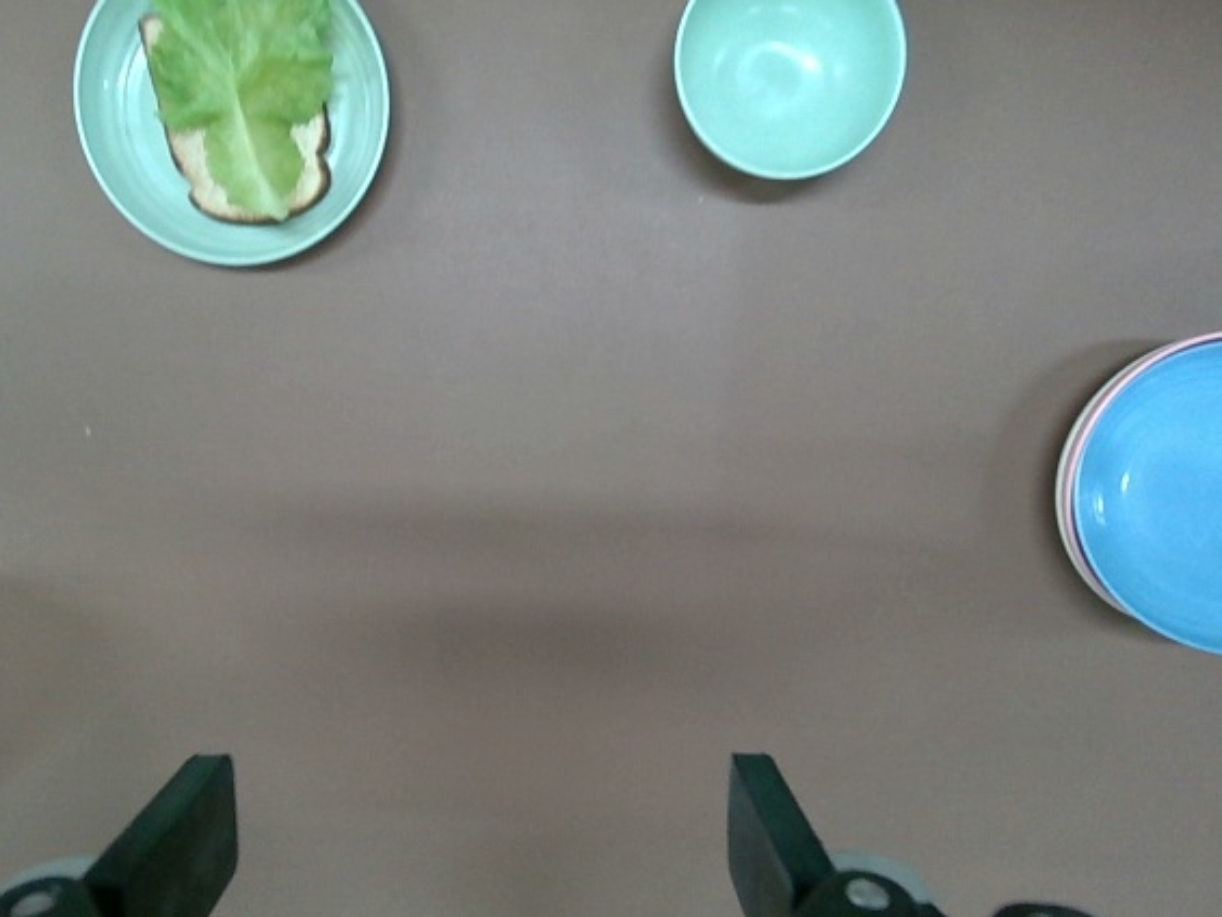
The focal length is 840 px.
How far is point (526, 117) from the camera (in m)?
0.542
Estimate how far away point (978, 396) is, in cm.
55.9
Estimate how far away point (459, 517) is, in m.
0.578
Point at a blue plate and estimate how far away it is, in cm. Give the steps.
Pixel: (1147, 489)
Edge pixels: (1147, 366), (1147, 623)
Size in the image = 623 - 366 = 257 px
Physical size ≈ 17.0 cm
Depth = focal length · physical size / size in the image = 840 · 17.0 / 257 = 55.6 cm
